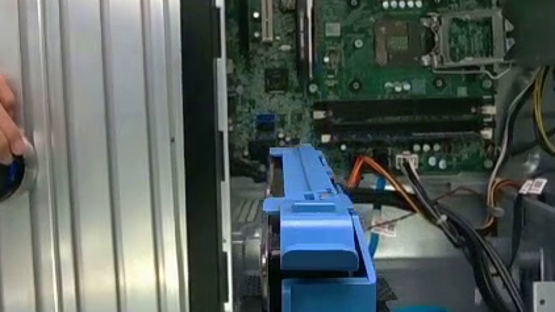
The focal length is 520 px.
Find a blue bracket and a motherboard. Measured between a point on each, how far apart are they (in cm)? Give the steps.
Blue bracket: at (328, 308), depth ≈ 11.6 cm
Motherboard: at (366, 34), depth ≈ 47.0 cm
Offset across the image ≈ 12.6 cm
Depth offset = 47.0 − 11.6 = 35.4 cm
Distance = √(offset across the image² + depth offset²) = √(12.6² + 35.4²) = 37.6 cm
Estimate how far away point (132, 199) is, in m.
0.499
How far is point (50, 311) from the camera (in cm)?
50.2
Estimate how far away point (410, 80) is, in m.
0.469
